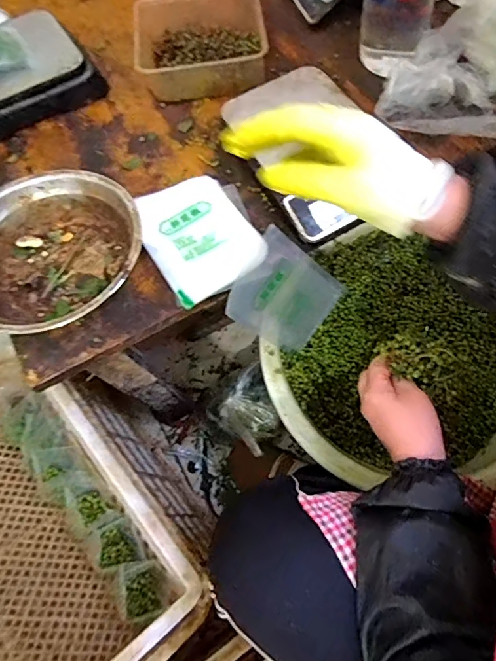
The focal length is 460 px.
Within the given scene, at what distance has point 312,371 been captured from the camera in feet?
1.877

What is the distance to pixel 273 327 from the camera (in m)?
0.565

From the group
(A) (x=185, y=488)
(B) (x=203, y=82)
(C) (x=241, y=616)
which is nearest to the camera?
(C) (x=241, y=616)

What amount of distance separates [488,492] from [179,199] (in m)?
0.482

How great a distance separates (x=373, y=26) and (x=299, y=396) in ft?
1.677

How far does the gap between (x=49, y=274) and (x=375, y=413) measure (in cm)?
38.8

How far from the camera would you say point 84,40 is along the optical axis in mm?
699

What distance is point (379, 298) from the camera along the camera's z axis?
60.7 centimetres

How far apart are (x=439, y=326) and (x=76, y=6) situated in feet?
2.404

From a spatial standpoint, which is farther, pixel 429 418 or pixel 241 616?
pixel 241 616

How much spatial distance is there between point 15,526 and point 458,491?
59.4 centimetres

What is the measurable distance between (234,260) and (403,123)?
0.896 ft

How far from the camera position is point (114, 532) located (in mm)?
607

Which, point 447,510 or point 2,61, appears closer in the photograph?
point 447,510

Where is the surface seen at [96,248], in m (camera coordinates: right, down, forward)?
(-0.165, -0.098, 0.557)

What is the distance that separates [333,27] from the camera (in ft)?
2.108

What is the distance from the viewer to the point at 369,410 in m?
0.421

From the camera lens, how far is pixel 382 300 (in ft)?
1.990

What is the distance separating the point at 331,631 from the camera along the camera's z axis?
556mm

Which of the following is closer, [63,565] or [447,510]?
[447,510]

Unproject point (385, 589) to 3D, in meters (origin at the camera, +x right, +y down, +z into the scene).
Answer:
(0.103, 0.186, 0.329)

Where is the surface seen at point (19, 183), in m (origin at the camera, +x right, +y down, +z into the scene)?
(-0.236, -0.161, 0.531)

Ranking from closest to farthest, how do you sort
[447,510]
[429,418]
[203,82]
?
[447,510], [429,418], [203,82]
